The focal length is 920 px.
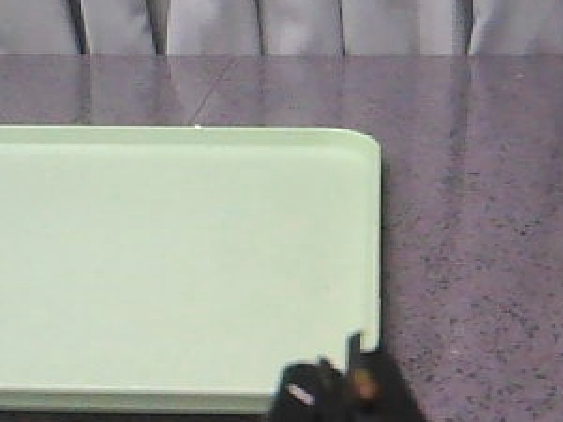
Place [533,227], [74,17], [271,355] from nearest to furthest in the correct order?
[271,355] < [533,227] < [74,17]

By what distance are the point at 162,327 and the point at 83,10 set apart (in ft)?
1.60

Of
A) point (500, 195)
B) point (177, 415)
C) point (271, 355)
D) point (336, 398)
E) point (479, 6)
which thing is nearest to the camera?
point (336, 398)

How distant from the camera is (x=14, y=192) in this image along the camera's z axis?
1.574ft

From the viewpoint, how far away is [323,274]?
0.38 metres

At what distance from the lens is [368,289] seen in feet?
1.20

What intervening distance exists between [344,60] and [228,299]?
1.342 ft

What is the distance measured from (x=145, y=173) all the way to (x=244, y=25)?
29.7cm

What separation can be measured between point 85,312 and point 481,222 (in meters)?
0.19

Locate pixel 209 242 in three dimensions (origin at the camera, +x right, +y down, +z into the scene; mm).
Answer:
(-32, 14, 418)

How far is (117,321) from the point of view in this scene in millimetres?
355

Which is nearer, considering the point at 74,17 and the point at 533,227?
the point at 533,227

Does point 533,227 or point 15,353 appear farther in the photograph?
point 533,227

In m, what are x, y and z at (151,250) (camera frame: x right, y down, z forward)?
(-0.057, 0.017, 0.412)

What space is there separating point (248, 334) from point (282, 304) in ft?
0.08

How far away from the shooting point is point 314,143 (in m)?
0.53

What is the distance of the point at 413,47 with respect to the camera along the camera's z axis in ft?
2.46

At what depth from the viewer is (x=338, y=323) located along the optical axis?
345mm

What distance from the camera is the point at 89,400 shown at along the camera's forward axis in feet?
0.98

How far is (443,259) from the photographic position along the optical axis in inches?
15.65

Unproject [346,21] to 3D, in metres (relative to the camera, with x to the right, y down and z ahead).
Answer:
(0.053, -0.154, 0.744)

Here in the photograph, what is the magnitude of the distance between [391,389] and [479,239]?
0.32 meters

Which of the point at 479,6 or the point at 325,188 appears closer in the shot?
the point at 325,188
